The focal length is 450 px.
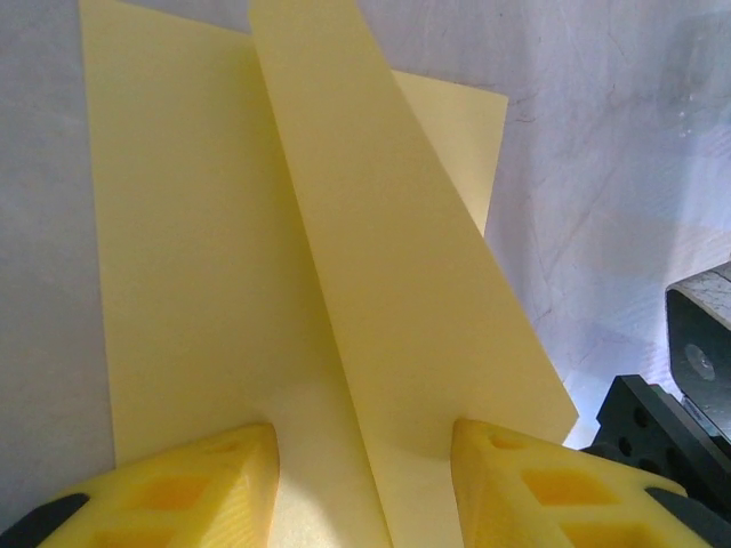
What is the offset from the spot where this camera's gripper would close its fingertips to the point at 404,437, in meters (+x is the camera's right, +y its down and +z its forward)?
(0.009, 0.001, 0.007)

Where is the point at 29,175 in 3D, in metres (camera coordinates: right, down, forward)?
(-0.041, -0.012, 0.055)

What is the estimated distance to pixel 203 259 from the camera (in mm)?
74

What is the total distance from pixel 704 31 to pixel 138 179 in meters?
0.288

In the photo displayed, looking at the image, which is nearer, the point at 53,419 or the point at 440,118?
the point at 53,419

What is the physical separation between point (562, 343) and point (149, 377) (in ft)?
0.589

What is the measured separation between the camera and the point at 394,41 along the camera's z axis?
3.52 inches

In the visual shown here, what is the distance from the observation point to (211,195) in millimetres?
72

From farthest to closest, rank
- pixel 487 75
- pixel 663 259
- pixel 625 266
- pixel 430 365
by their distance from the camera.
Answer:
pixel 663 259 > pixel 625 266 > pixel 487 75 > pixel 430 365

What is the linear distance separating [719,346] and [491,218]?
6.3 cm

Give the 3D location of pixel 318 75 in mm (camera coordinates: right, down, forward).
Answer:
(-7, -33, 75)

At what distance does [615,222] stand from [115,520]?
0.221 metres

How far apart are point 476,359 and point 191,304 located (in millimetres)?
57

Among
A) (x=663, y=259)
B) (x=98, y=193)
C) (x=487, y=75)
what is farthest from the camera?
(x=663, y=259)

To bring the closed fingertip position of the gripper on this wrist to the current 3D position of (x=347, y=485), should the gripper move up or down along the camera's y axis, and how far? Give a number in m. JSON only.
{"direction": "down", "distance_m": 0.019}

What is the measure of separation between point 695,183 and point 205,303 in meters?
0.348

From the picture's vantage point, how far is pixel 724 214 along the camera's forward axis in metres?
0.416

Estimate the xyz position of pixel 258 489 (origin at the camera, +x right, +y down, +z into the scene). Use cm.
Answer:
(-1.8, 3.8, 7.9)

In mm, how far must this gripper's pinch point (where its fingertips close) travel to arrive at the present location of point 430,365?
22

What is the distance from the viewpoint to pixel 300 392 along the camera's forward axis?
9.6cm

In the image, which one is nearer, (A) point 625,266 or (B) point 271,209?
(B) point 271,209

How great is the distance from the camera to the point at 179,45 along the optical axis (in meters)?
0.063

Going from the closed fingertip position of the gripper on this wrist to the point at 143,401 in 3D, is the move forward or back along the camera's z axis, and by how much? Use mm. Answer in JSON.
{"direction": "back", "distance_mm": 20}

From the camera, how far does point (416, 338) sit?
91mm

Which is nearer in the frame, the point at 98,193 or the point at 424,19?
the point at 98,193

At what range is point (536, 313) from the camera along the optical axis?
0.563ft

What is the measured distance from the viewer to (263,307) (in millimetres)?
84
